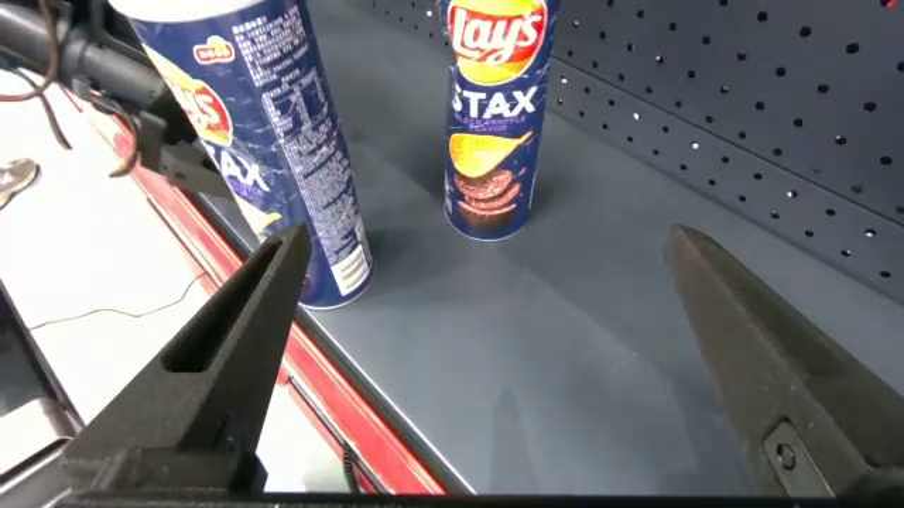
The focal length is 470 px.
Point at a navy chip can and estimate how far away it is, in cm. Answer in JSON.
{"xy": [230, 48], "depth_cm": 14.9}
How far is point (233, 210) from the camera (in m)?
0.358
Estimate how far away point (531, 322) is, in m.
0.295
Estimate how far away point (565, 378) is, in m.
0.273
